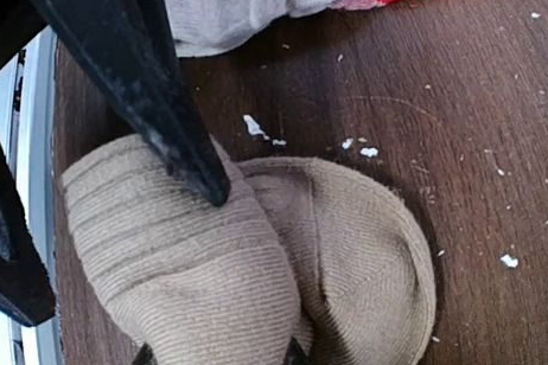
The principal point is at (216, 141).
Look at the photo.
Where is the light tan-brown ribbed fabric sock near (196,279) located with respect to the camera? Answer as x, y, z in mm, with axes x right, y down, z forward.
-4, 28, 77
